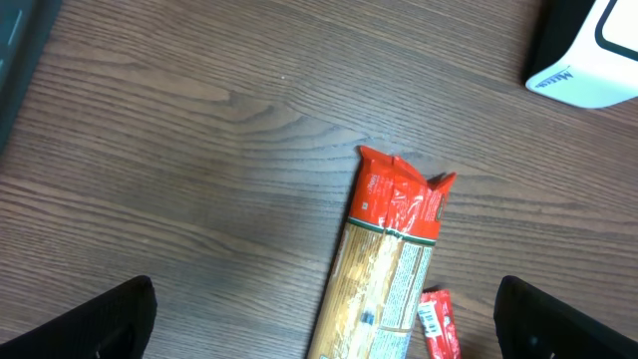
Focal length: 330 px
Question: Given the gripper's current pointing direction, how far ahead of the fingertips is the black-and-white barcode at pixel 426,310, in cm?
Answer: 15.3 cm

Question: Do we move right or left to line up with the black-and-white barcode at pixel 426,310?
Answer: right

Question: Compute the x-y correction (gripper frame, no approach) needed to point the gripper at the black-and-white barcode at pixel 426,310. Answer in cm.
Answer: right by 10.3 cm / down by 17.7 cm

